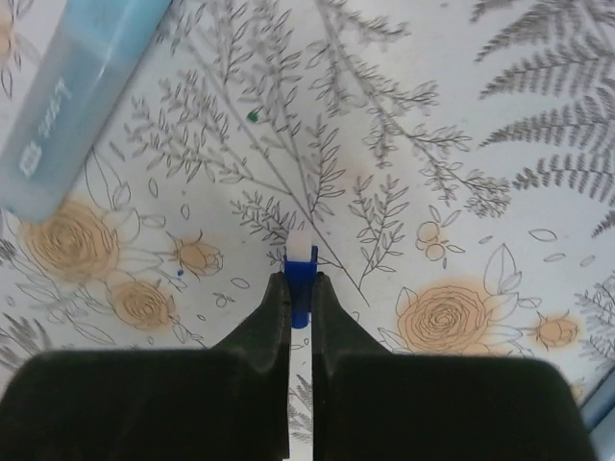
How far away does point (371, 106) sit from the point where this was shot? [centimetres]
About 13.7 cm
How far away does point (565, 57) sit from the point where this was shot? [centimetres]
About 13.1 cm
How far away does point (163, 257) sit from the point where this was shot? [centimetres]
About 16.3 cm
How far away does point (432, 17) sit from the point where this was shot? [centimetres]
About 12.6 cm
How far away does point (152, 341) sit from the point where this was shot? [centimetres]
About 18.2 cm
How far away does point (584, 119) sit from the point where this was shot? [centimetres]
About 13.9 cm
